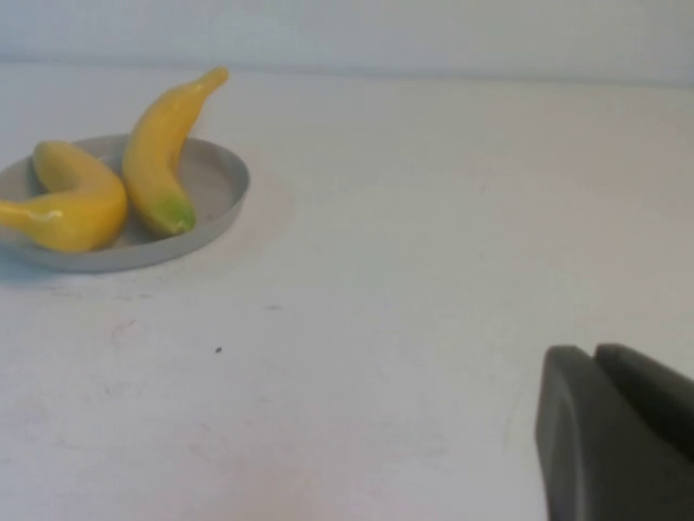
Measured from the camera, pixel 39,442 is 298mm away.
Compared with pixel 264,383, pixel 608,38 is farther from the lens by 411mm.
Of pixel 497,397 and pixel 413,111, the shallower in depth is pixel 497,397.
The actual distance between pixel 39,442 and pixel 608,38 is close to 715mm.
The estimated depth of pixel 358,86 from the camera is 711mm.
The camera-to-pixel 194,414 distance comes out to 317mm.
